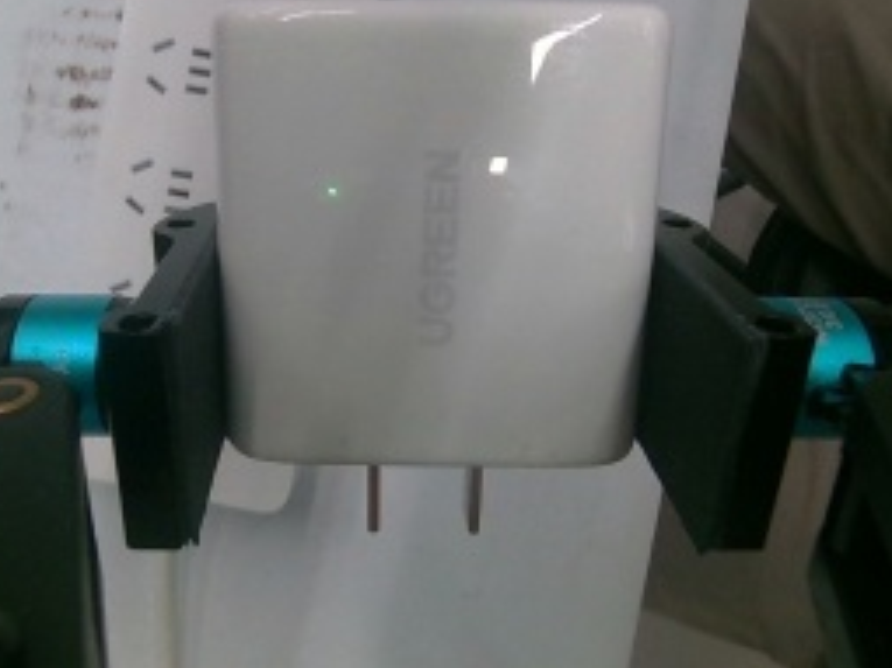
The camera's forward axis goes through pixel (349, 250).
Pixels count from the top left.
**Question:** Suppose the camera sits at the origin with axes x forward, y left, z up. Where, in inches, is the white charger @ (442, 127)?
**Answer:** [3.3, -0.4, 0.5]

